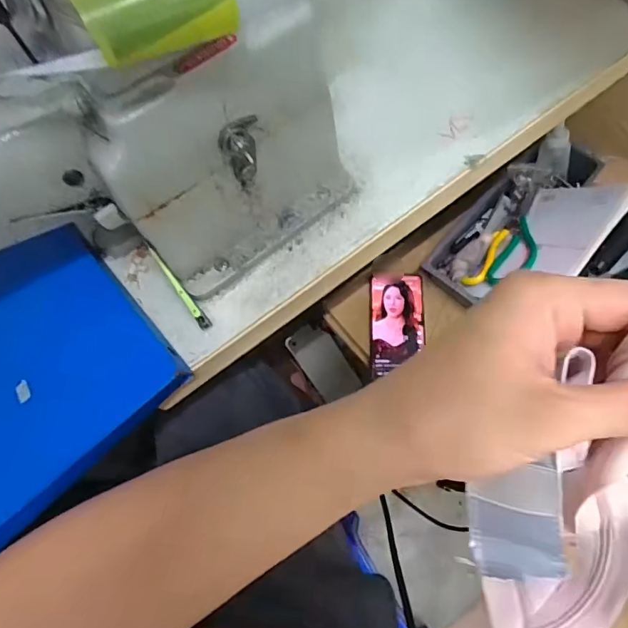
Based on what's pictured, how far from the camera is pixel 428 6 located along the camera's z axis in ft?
1.667

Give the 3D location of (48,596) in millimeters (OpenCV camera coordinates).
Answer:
(-117, 126, 215)

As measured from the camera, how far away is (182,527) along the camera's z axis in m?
0.210

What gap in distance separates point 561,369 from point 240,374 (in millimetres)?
471

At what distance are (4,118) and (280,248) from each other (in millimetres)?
215

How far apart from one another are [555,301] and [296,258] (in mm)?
297

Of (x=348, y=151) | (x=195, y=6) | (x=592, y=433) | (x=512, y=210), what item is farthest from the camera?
(x=512, y=210)

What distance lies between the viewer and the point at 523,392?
0.156 metres

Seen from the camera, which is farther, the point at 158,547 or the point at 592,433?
the point at 158,547

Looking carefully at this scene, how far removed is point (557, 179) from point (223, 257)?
51.0cm

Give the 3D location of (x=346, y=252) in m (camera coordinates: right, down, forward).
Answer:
(0.032, -0.056, 0.442)

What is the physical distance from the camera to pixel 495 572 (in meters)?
0.220

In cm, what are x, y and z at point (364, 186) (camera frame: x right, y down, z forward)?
(5.1, -12.3, 46.2)

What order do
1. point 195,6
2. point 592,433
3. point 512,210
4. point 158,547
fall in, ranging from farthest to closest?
point 512,210
point 195,6
point 158,547
point 592,433

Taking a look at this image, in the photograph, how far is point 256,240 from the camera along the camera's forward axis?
0.445 meters

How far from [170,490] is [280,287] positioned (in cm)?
24.3

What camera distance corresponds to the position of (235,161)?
365mm

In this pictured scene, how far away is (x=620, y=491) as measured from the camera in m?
0.240

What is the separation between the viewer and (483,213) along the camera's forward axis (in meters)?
0.664

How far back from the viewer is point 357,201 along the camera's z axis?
1.505 feet

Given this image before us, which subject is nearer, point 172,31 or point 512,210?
point 172,31

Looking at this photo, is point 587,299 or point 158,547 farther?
point 158,547

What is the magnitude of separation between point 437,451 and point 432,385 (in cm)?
2.5
